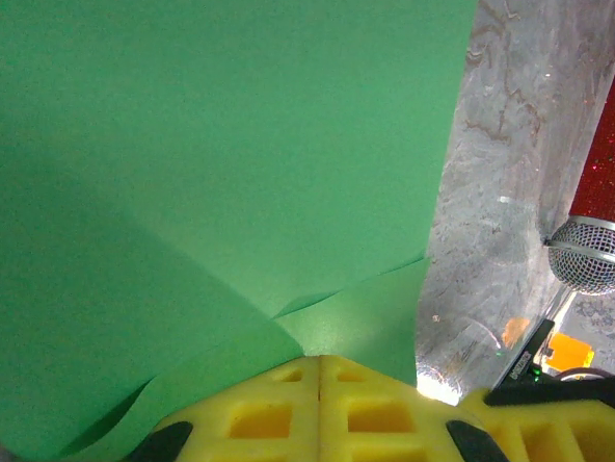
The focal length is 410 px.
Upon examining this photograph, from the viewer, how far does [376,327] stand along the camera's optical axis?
11.3 centimetres

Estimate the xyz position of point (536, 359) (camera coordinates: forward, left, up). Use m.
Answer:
(0.378, -0.215, -0.120)

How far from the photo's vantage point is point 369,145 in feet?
0.281

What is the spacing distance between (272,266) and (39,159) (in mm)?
41

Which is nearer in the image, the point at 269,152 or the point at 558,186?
the point at 269,152

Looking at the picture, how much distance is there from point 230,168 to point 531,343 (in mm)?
390

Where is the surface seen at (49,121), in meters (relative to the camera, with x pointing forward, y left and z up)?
(0.042, 0.027, 0.012)

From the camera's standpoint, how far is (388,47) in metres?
0.080

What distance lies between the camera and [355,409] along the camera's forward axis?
0.071m

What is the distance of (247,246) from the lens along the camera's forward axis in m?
0.068

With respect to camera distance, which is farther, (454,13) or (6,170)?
(454,13)

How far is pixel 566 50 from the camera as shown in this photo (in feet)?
0.577

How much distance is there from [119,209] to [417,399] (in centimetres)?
5.6

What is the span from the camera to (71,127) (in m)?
0.044

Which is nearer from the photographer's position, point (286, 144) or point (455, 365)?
point (286, 144)

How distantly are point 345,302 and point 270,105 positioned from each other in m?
0.051

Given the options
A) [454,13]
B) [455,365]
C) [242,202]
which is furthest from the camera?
[455,365]

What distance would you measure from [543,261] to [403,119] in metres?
0.257

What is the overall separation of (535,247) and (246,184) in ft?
0.804

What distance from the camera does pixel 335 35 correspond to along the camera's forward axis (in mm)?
69

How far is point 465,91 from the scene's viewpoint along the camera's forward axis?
0.112m

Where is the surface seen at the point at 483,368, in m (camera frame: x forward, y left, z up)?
(0.250, -0.109, -0.085)

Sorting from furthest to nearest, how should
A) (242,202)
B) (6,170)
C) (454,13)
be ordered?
(454,13) → (242,202) → (6,170)
